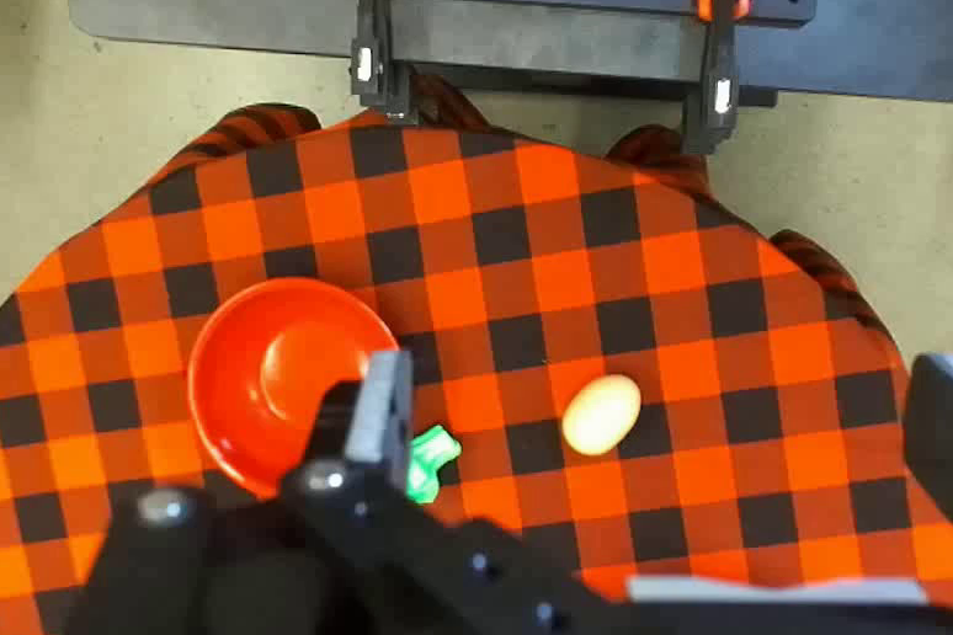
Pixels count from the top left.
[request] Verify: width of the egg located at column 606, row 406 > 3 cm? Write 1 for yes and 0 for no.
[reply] 1
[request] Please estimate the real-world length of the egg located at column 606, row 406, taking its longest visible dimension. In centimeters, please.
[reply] 6.7 cm
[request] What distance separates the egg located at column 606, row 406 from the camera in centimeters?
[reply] 64.7 cm
